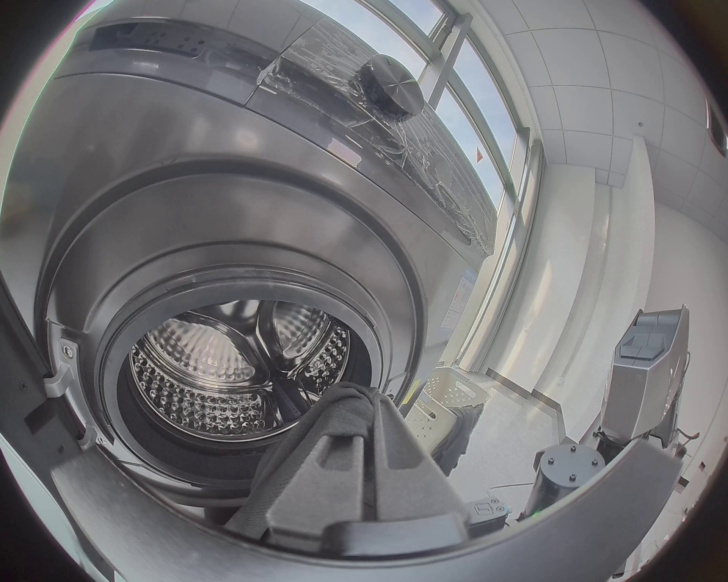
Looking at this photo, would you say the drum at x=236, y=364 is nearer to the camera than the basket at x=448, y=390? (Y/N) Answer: Y
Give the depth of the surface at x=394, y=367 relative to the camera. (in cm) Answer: 27.6
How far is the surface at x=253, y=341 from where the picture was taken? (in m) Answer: 0.425
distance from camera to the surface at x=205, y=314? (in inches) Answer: 13.6
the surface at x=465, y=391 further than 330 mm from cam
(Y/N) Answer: Y
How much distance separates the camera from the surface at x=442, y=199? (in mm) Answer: 190
